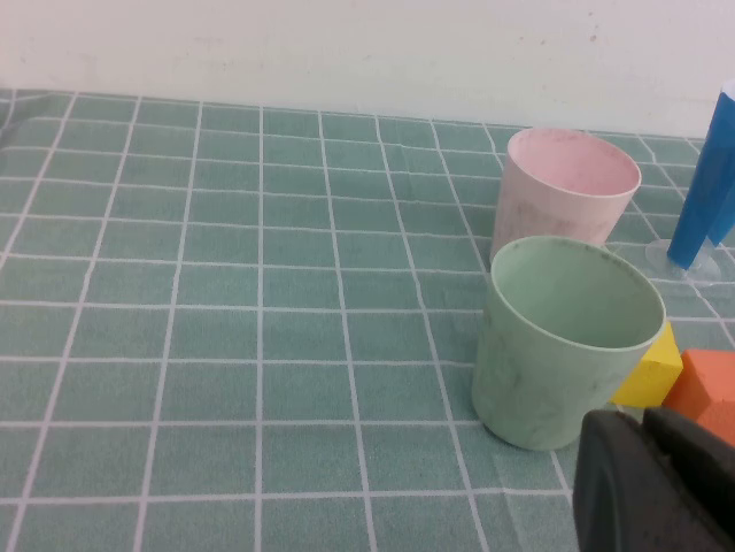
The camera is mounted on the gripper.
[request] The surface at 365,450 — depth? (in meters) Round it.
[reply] 0.34 meters from the camera.
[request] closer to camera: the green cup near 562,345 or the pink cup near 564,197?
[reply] the green cup
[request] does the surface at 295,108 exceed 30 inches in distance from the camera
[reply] no
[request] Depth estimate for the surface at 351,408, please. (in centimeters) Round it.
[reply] Approximately 36 centimeters.
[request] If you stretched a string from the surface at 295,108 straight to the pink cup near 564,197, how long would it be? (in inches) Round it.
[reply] ~12 inches
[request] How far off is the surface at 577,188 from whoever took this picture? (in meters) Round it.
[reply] It's roughly 0.46 meters from the lens.
